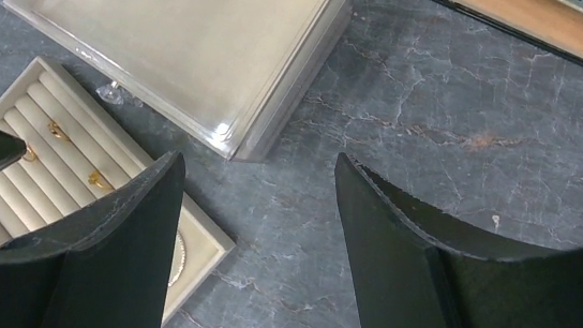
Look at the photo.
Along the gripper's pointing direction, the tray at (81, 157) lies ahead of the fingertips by 11.1 cm.
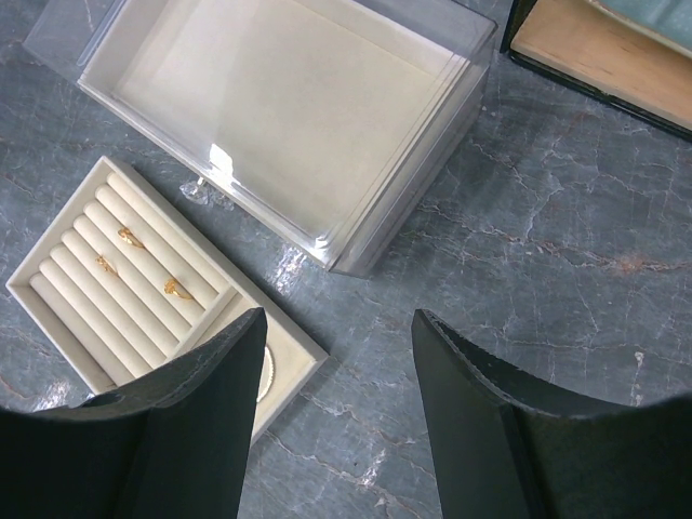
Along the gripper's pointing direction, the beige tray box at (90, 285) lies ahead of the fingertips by 11.9 cm.
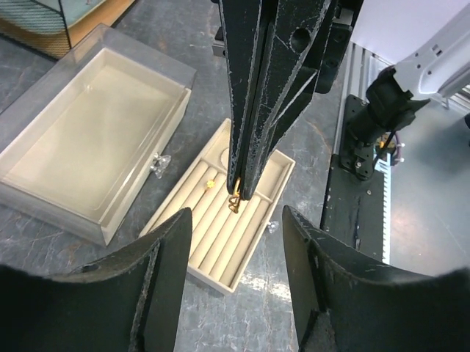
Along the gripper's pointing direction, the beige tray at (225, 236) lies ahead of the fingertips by 10.5 cm.
